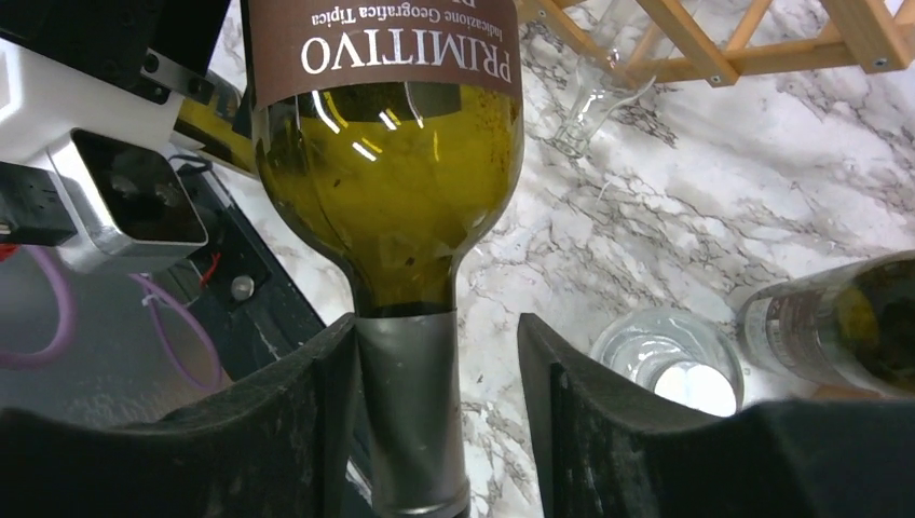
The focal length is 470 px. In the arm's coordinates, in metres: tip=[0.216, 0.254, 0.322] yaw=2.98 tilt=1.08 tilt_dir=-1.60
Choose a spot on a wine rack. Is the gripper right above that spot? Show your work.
Wine rack: at (865, 38)
Going straight down, the gripper lands at: (443, 321)
Gap right in the picture ≈ 0.199 m
Gap up in the picture ≈ 0.156 m
Picture right, in the arm's axes = (cos(yaw), sin(yaw)) = (cos(2.98), sin(2.98)) = (-0.987, 0.161)
Picture up, in the arm's axes = (-sin(yaw), cos(yaw)) = (-0.161, -0.987)
Move = gap right × picture right + gap up × picture up = 0.199 × (-0.987, 0.161) + 0.156 × (-0.161, -0.987) = (-0.222, -0.122) m
Goal = tip + move = (0.216, 0.254) + (-0.222, -0.122) = (-0.006, 0.132) m
Distance to move = √((-0.222)² + (-0.122)²) = 0.253 m
Lined up (within 0.02 m)? 0.253 ≥ 0.02, so no
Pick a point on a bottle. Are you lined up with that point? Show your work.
Bottle: at (828, 323)
Going straight down, the gripper lands at: (443, 321)
Gap right in the picture ≈ 0.164 m
Gap up in the picture ≈ 0.003 m
Picture right, in the arm's axes = (cos(yaw), sin(yaw)) = (cos(2.98), sin(2.98)) = (-0.987, 0.161)
Picture up, in the arm's axes = (-sin(yaw), cos(yaw)) = (-0.161, -0.987)
Move = gap right × picture right + gap up × picture up = 0.164 × (-0.987, 0.161) + 0.003 × (-0.161, -0.987) = (-0.162, 0.023) m
Goal = tip + move = (0.216, 0.254) + (-0.162, 0.023) = (0.054, 0.277) m
Distance to move = √((-0.162)² + 0.023²) = 0.164 m
Lined up (within 0.02 m)? 0.164 ≥ 0.02, so no
